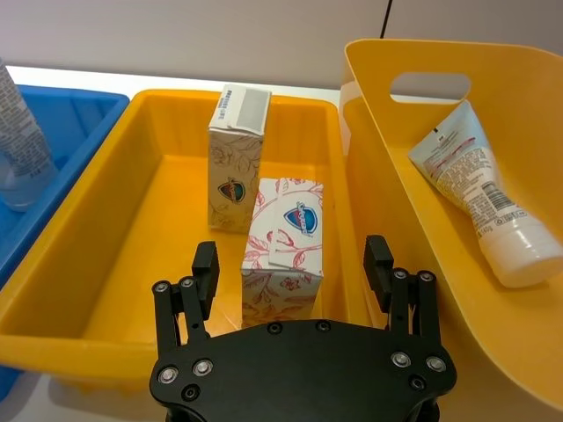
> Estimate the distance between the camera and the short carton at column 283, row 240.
Close to 14.9 cm.
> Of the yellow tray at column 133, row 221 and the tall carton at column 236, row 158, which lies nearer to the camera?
The tall carton is in front.
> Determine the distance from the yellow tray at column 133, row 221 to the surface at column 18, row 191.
About 8.2 cm apart.
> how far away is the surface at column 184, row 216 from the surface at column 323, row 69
It comes to 28.0 cm.
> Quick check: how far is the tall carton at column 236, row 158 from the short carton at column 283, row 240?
9.4 cm
